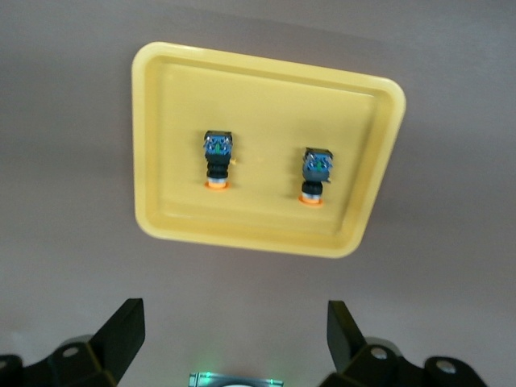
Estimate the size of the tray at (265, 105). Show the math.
True size ~ 33.4 cm
Opposite edges: (133, 136), (384, 174)
Size in the image = sqrt((384 - 133)**2 + (174 - 136)**2) = 254 px
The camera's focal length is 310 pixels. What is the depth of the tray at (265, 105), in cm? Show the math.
Distance from the camera = focal length * true size / size in the image = 310 * 33.4 / 254 = 40.8 cm
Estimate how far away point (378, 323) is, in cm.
57.9
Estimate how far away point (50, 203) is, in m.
0.466
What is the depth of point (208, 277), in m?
0.528
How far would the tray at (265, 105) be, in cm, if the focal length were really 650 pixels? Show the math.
Distance from the camera = focal length * true size / size in the image = 650 * 33.4 / 254 = 85.5 cm
